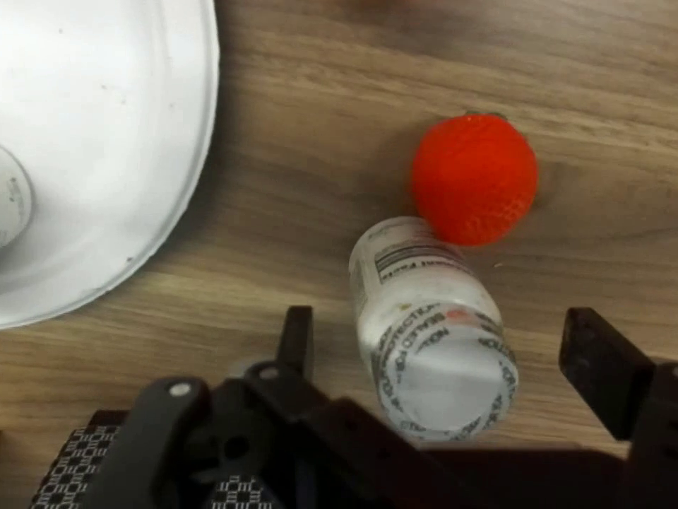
Q: For a narrow frame that holds only half the photo, left or right, which half should go in so the part of the plate near x=78, y=80 is included?
A: Left
Q: Would cropping away the right half of the photo leave the part of the plate near x=78, y=80 in it?
A: Yes
